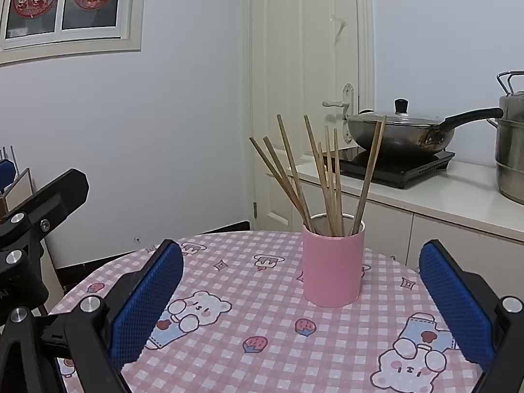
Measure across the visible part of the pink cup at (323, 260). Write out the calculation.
True size ≈ 7.8 cm
Edge pixels: (302, 260), (362, 262)
Size in the image = √((362 − 302)² + (262 − 260)²) = 60 px
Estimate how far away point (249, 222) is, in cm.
205.3
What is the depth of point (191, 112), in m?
1.685
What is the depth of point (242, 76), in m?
1.840
